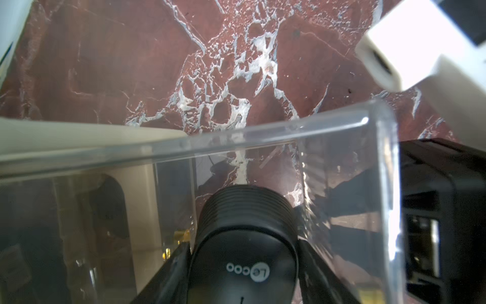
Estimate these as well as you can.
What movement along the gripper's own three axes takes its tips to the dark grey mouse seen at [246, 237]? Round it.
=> right: 0 centimetres; up: 2 centimetres; back: 1 centimetre
